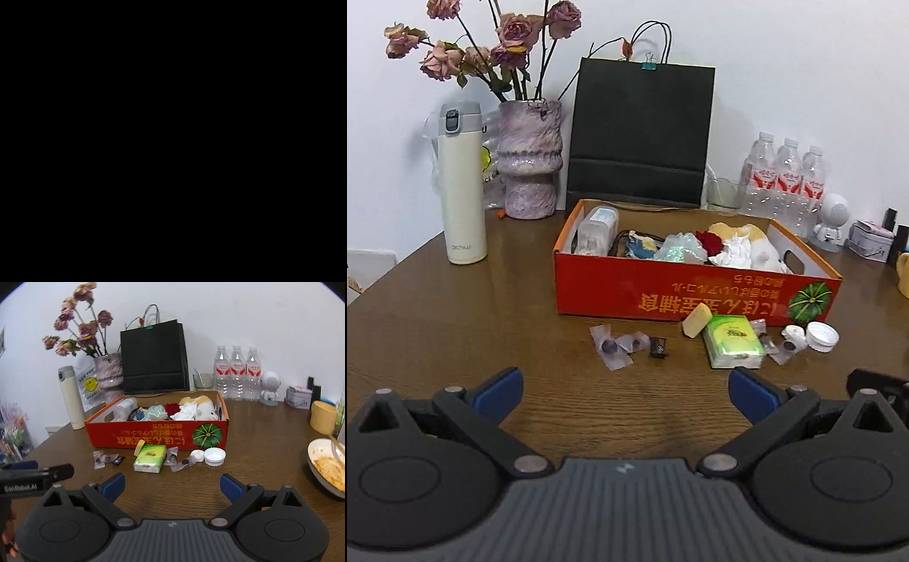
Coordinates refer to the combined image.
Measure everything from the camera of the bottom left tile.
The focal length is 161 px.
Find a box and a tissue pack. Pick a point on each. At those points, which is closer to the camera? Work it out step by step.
Box: at (155, 433), depth ≈ 32.0 cm
Tissue pack: at (150, 459), depth ≈ 28.8 cm
Comparison: 28.8 < 32.0
Answer: tissue pack
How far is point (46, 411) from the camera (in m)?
0.994
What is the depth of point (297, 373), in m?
0.497
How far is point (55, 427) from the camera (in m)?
1.041
